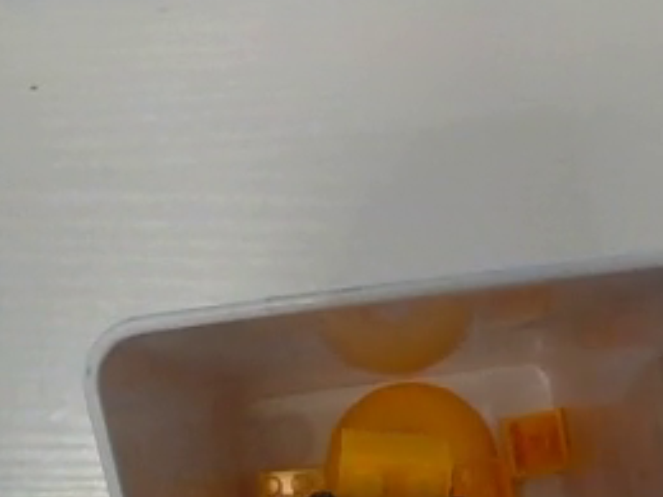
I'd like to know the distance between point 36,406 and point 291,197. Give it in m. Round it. 0.09m
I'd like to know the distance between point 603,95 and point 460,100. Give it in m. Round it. 0.04m
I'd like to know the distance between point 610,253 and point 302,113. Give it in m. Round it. 0.10m
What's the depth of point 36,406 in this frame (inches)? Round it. 11in
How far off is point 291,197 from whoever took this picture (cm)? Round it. 29cm
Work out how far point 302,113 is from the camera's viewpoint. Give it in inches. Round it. 11in
